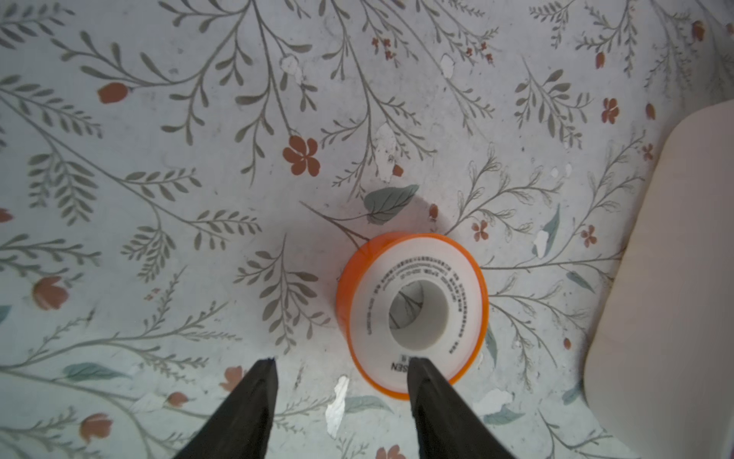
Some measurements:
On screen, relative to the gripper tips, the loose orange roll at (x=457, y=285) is higher.
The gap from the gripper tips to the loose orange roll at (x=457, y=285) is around 61 millimetres.
